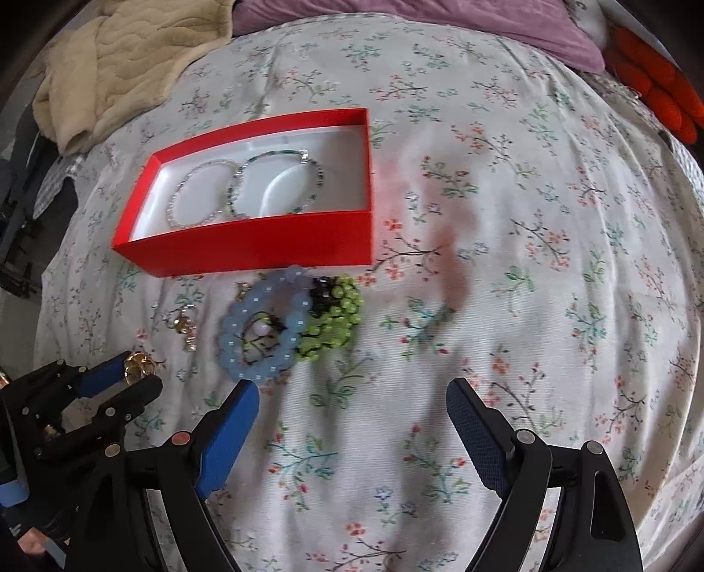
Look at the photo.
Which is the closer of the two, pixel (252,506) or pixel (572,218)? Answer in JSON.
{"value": "pixel (252,506)"}
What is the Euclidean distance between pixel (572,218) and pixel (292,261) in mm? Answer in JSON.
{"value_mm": 229}
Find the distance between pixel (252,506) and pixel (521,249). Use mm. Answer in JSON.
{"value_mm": 247}
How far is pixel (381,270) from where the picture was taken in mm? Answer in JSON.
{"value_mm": 172}
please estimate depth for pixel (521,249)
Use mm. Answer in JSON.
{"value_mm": 161}
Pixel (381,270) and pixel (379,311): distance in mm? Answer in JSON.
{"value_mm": 28}
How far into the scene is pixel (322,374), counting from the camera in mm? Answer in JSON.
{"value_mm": 155}
